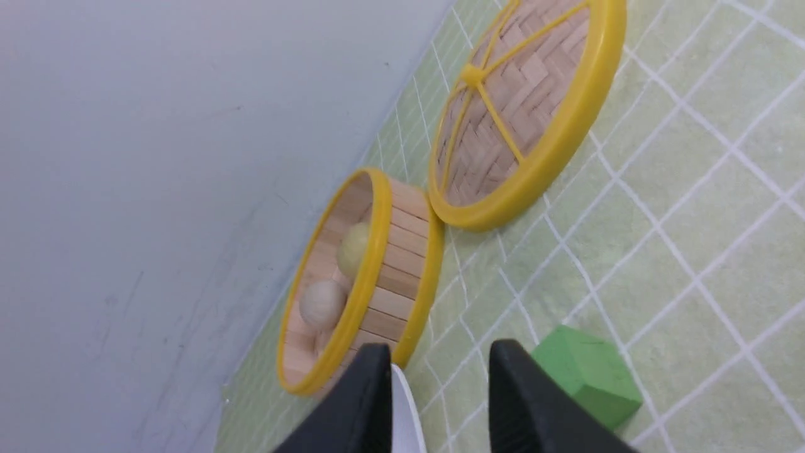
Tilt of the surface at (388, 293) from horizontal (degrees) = 90
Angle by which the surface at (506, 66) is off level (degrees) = 12
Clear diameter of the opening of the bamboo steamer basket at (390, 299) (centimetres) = 20.3
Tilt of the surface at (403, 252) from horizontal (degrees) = 89
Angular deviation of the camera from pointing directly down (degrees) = 69
